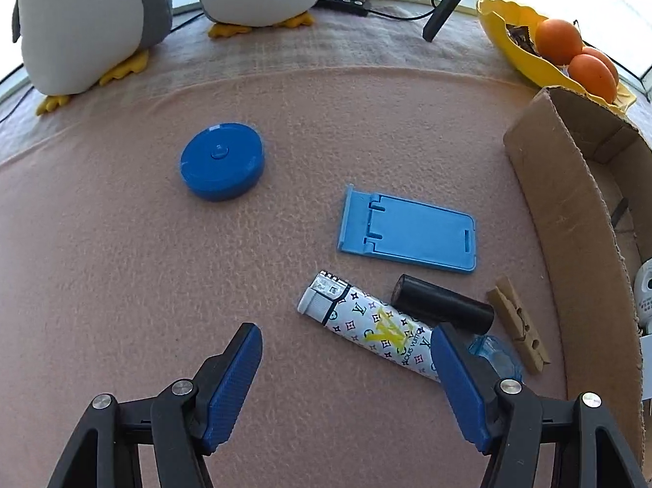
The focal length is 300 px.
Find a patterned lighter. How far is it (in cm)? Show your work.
Pixel: (351, 312)
Endpoints: (365, 347), (388, 305)
Apparent span = sqrt((388 - 365)**2 + (347 - 305)**2) = 48 px
Physical span ~ 2.2 cm
Distance = focal length * physical span / apparent span = 300 * 2.2 / 48 = 13.8 cm
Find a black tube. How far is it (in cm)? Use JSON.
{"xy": [431, 303], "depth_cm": 13.5}
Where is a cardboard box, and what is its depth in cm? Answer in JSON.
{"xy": [575, 156], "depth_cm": 12.1}
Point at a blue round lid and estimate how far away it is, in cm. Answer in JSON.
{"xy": [220, 163], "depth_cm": 14.7}
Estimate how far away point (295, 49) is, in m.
0.215
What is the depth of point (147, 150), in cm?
16.0
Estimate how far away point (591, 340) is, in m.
0.117
